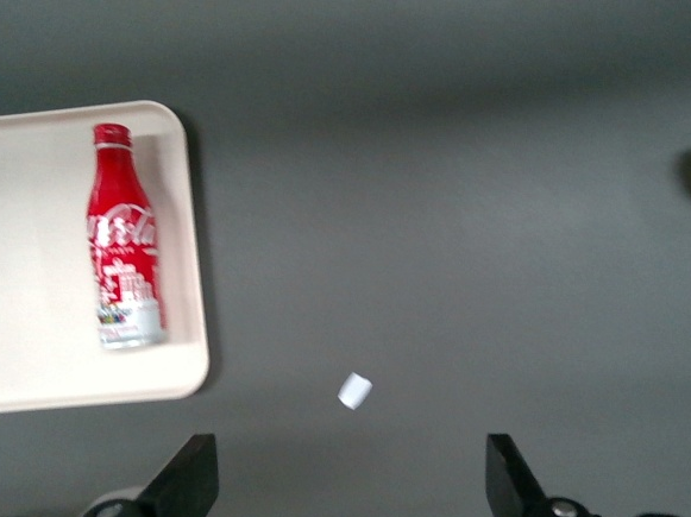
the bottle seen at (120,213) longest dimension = 0.192m
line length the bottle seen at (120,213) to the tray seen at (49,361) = 0.164m
